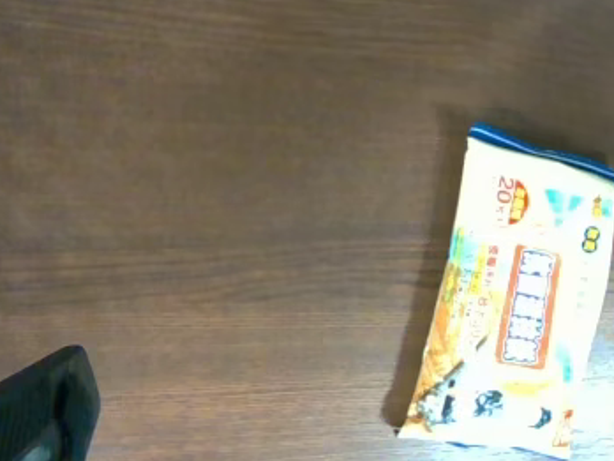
How long is the snack packet, measured along its longest visible side? Answer: Roughly 9.0 in.
